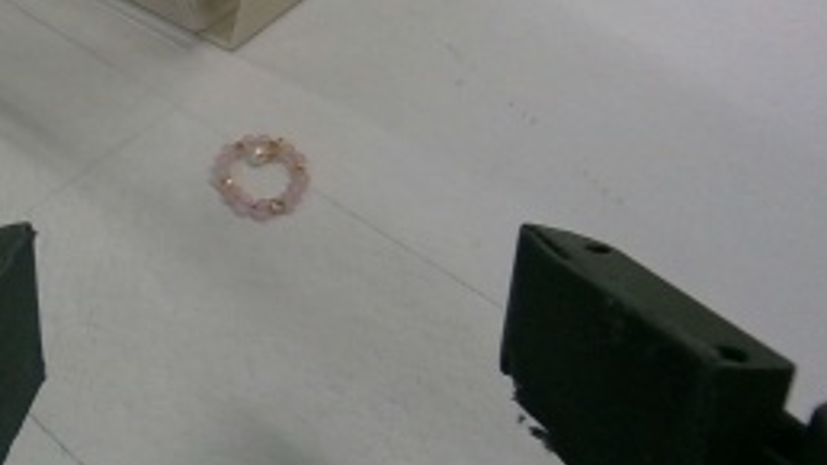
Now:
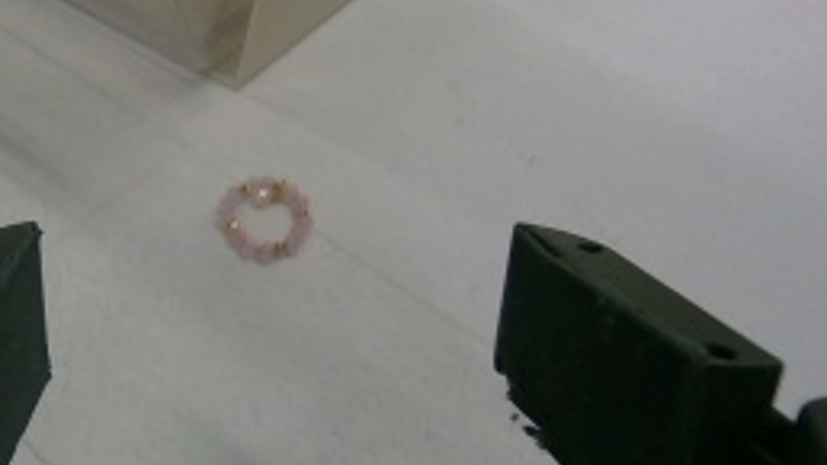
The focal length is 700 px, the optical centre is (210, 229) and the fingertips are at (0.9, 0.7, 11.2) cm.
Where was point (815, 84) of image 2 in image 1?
[819, 50]
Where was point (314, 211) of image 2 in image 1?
[311, 169]
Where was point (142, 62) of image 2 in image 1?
[135, 25]
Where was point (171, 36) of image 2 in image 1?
out of view
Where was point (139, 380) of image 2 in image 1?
[131, 334]
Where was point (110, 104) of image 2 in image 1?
[102, 64]
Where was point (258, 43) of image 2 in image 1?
[252, 6]
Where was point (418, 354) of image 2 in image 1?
[419, 310]
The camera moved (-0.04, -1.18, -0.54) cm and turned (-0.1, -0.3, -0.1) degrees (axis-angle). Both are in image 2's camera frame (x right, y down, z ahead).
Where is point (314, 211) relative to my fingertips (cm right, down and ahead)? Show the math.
Same point in image 1: (311, 169)
Lens distortion: small
Without the rotation = (311, 169) rotated by (0.1, 0.3, 0.1) degrees = (315, 168)
Shift in y = 168 − 211 = -43 px
Pixels from centre = 168 − 229 = -61 px
Depth = (focal length × move down − pixels from centre × move ahead) ÷ shift = (700 × (-1.18) − (-61) × (-0.54)) ÷ (-43) = (-826 − 32.94) ÷ (-43) = -858.94 ÷ (-43) = 20.0 cm
Right of the camera = (x − centre x) × depth ÷ focal length = (314 − 210) × 20.0 ÷ 700 = 3.0 cm
Down from the camera = (y − centre y) × depth ÷ focal length = (211 − 229) × 20.0 ÷ 700 = -0.5 cm
From the fingertips = (right, down, depth) − fingertips = (3.0, -0.5, 20.0) − (0.9, 0.7, 11.2) = (2.1, -1.2, 8.8) cm
Is that point where the fingertips would close? no
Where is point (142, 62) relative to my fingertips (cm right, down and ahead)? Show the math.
Same point in image 1: (135, 25)
Lens distortion: small
Without the rotation = (135, 25) rotated by (0.1, 0.3, 0.1) degrees = (139, 24)
Shift in y = 24 − 62 = -38 px
Pixels from centre = 24 − 229 = -205 px
Depth = (focal length × move down − pixels from centre × move ahead) ÷ shift = (700 × (-1.18) − (-205) × (-0.54)) ÷ (-38) = (-826 − 110.7) ÷ (-38) = -936.7 ÷ (-38) = 24.7 cm
Right of the camera = (x − centre x) × depth ÷ focal length = (142 − 210) × 24.7 ÷ 700 = -2.4 cm
Down from the camera = (y − centre y) × depth ÷ focal length = (62 − 229) × 24.7 ÷ 700 = -5.9 cm
From the fingertips = (right, down, depth) − fingertips = (-2.4, -5.9, 24.7) − (0.9, 0.7, 11.2) = (-3.3, -6.6, 13.5) cm
Is that point where the fingertips would close? no
